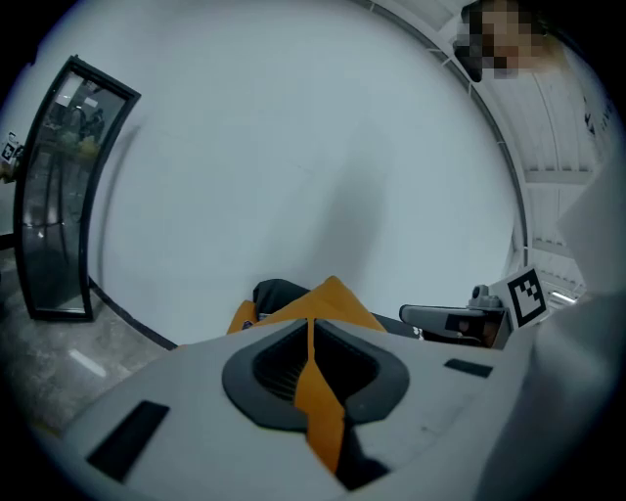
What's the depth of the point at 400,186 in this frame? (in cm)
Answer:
about 53.6 centimetres
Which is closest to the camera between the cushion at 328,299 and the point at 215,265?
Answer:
the cushion at 328,299
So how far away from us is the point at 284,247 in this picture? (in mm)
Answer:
about 486 millimetres
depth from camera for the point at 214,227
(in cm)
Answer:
about 43.2 centimetres
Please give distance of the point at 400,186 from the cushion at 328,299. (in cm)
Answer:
about 55.0 centimetres
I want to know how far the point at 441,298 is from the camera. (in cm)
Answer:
about 71.6 centimetres
